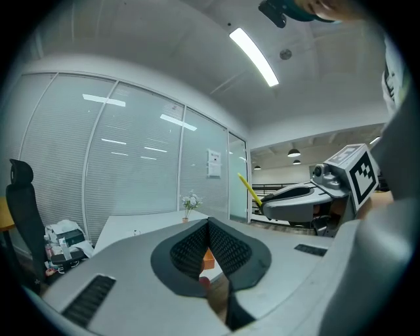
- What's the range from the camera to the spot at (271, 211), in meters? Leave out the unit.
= 0.126
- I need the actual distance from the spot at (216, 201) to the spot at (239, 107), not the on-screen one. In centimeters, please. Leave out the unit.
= 282.5
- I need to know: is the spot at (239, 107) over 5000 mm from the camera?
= No.
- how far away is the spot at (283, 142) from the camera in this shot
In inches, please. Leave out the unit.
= 84.0
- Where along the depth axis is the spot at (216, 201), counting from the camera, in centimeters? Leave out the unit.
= 173.0
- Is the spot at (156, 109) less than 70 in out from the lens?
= Yes.
